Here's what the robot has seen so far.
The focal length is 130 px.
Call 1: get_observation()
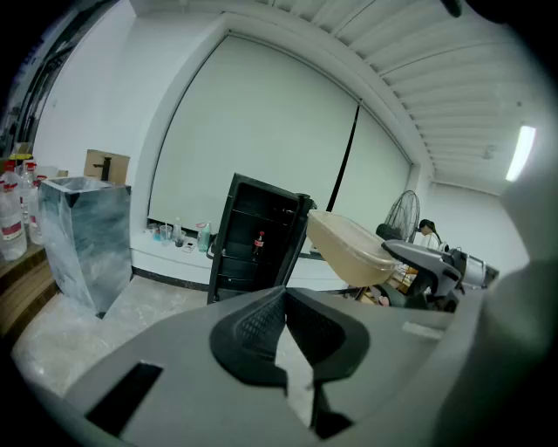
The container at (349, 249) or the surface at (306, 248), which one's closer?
container at (349, 249)
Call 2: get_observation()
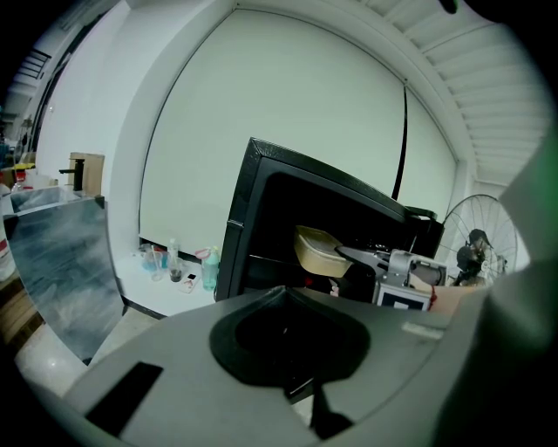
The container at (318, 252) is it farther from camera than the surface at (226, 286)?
Yes
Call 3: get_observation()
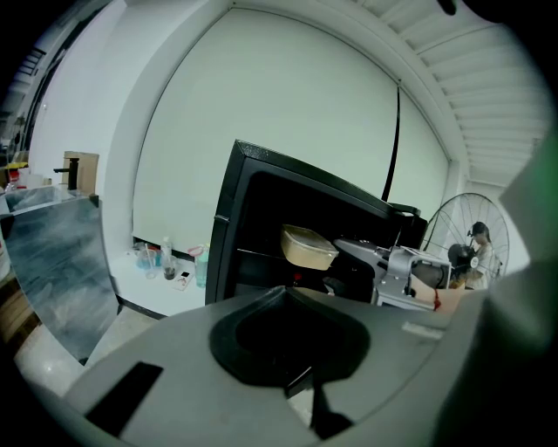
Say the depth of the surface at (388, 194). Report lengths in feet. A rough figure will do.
3
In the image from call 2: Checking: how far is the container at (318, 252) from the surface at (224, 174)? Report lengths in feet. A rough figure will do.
2
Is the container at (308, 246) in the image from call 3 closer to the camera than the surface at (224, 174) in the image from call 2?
Yes
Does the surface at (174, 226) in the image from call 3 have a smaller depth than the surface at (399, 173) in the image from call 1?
Yes
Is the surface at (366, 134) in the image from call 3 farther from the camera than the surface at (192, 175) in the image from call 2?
Yes
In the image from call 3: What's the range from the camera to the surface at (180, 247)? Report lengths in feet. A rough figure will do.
2
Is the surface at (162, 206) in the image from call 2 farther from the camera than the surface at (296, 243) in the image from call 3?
Yes
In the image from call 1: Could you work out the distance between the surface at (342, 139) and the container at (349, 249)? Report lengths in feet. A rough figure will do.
5
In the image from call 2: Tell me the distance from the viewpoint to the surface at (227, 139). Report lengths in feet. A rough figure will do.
2
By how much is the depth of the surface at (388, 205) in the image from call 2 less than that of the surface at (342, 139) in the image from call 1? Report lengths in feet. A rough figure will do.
4
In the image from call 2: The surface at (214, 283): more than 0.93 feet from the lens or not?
Yes
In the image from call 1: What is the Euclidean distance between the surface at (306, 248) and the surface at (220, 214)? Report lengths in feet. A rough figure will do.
3
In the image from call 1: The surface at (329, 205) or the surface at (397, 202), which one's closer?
surface at (329, 205)
